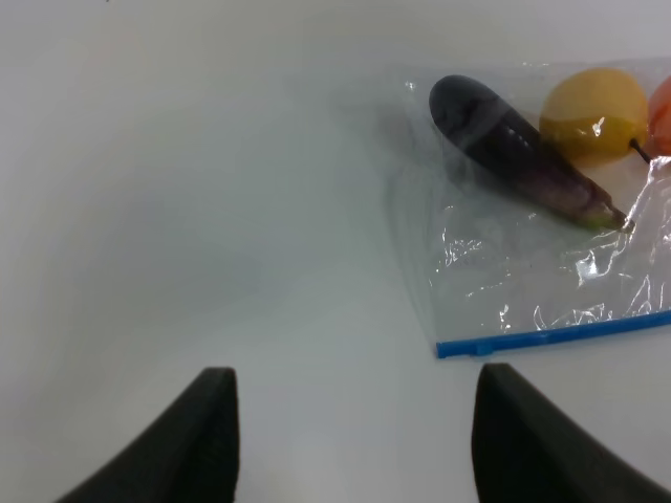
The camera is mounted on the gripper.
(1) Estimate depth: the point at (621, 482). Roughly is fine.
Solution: Roughly 8 centimeters.
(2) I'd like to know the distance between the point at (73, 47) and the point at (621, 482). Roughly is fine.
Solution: Roughly 48 centimeters.
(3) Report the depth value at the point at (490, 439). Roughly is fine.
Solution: Looks like 11 centimeters.
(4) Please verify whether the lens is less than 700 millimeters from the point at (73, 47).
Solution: Yes
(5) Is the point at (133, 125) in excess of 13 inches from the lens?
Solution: Yes
